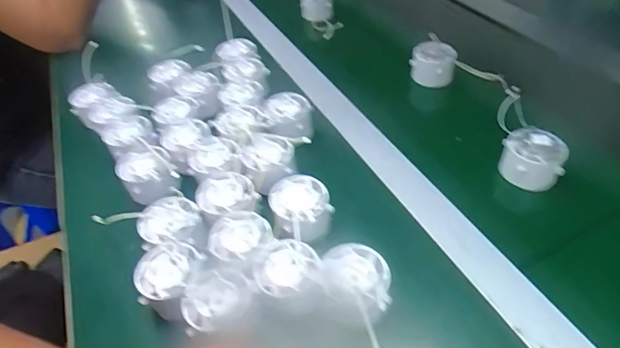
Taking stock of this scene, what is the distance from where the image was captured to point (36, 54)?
662mm

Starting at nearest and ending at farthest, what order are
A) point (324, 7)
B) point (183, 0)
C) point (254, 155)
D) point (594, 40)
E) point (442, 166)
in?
point (254, 155), point (442, 166), point (324, 7), point (183, 0), point (594, 40)

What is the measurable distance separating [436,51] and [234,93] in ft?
0.805

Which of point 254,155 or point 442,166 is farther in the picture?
point 442,166

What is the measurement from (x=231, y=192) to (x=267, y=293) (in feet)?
0.333

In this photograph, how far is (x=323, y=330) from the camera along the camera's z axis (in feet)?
1.009

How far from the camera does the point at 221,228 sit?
0.343 metres

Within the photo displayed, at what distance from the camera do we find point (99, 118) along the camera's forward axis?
1.547 feet

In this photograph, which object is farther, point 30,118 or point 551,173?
point 30,118

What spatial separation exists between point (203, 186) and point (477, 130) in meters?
0.376

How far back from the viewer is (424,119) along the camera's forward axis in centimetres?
56.9

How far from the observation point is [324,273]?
30.6cm

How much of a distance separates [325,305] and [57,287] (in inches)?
25.64

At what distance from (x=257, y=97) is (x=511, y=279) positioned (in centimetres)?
31.5

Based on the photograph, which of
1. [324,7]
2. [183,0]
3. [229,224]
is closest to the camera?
[229,224]

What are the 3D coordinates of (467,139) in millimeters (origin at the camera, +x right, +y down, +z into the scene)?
(219, -49, 565)

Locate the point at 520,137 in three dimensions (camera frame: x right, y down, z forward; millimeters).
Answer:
(199, -35, 383)

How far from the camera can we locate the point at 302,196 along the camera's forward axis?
35.6 centimetres

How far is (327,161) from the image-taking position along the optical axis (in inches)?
18.37

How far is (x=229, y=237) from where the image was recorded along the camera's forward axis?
13.38 inches

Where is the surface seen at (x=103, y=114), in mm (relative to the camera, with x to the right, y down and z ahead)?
(-240, -70, 485)

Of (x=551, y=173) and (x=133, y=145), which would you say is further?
(x=133, y=145)

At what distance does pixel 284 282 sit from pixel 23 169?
71.0cm
